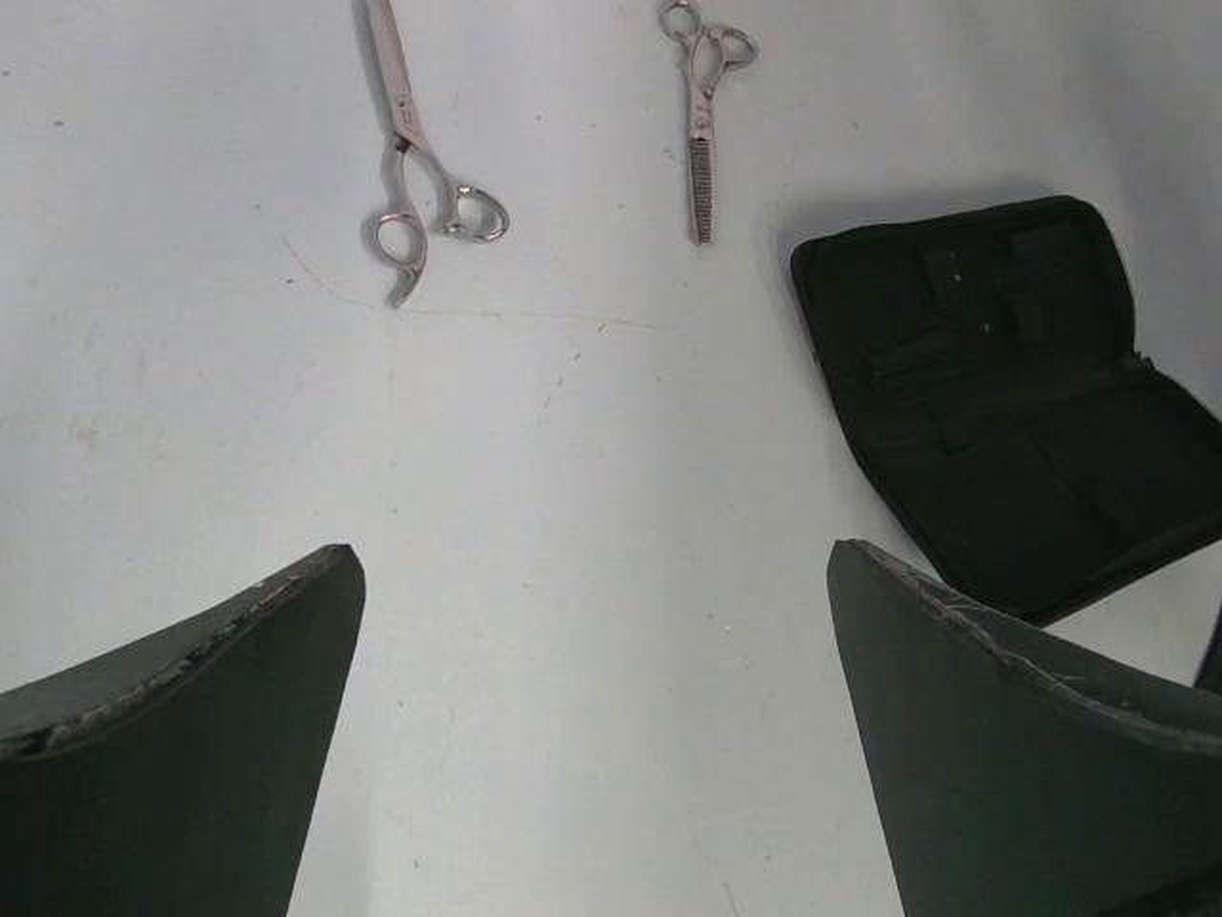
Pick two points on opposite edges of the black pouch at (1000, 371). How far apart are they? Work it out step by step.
Real span ~ 20.5 cm
Edges: (903, 223), (1135, 578)
Span in pixels = sqrt((1135 - 903)**2 + (578 - 223)**2) = 424 px
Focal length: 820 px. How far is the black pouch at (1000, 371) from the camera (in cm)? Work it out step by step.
Depth = focal length * real span / span in pixels = 820 * 20.5 / 424 = 39.6 cm
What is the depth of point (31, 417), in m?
0.29
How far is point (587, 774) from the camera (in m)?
0.31
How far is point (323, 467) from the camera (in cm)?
31.4
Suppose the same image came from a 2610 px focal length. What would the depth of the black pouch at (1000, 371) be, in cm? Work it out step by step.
Depth = focal length * real span / span in pixels = 2610 * 20.5 / 424 = 126.2 cm
